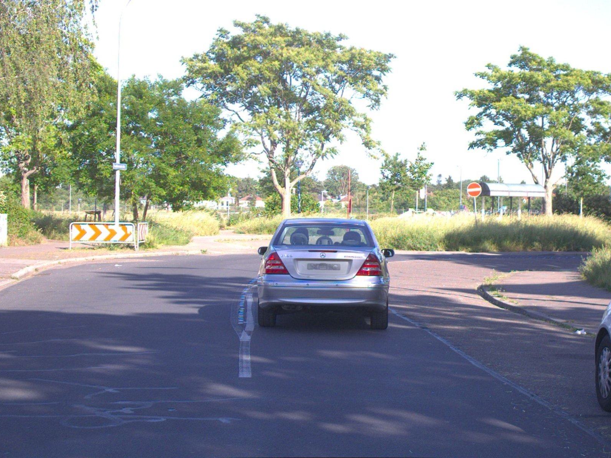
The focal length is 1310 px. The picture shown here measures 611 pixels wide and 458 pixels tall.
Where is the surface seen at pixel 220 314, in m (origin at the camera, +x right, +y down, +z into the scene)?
(-1.23, 1.23, 19.05)

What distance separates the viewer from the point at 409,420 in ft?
31.5

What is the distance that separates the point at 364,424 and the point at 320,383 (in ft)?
7.06

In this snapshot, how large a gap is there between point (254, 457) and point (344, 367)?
15.6 ft

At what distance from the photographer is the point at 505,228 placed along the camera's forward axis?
2115 inches

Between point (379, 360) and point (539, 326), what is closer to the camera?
point (379, 360)

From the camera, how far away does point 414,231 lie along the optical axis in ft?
183

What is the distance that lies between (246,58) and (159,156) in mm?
23643

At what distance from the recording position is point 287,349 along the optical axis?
14.5 meters

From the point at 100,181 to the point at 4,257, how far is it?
15.1 metres

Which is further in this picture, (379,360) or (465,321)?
(465,321)

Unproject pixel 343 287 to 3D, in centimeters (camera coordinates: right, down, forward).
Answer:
(45, 70, 1556)

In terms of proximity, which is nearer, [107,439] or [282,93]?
[107,439]

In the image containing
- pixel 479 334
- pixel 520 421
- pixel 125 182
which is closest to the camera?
pixel 520 421

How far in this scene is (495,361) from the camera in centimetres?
1366

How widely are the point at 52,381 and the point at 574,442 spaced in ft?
15.8

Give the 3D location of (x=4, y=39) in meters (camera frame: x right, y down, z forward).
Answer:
(-10.52, -6.58, 45.85)

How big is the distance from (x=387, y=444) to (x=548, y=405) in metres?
2.43

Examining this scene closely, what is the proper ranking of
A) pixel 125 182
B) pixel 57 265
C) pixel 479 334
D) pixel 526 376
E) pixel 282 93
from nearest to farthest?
pixel 526 376 < pixel 479 334 < pixel 57 265 < pixel 125 182 < pixel 282 93

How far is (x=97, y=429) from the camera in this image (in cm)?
904

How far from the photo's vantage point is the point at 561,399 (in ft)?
35.5

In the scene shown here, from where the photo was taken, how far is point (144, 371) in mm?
12290

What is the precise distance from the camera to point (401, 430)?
30.2 ft
